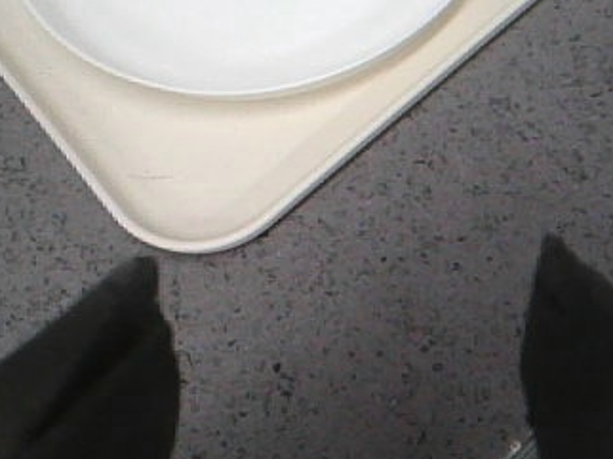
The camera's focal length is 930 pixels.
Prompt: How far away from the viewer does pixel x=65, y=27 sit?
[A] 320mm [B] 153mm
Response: A

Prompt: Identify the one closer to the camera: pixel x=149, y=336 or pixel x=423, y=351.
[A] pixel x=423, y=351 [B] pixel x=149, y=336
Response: B

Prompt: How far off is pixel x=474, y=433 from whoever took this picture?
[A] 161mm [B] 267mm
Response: B

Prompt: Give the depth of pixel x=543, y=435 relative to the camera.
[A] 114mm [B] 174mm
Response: A

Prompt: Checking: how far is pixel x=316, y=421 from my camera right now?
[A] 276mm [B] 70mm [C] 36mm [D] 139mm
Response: A

